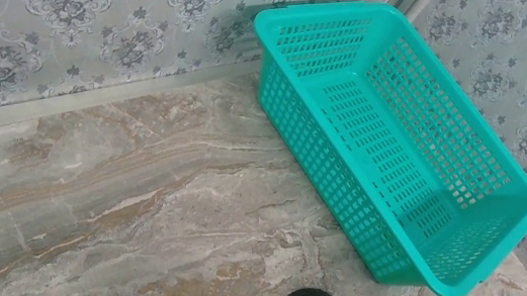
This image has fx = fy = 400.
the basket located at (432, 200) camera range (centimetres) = 56.3
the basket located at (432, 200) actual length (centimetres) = 35.6
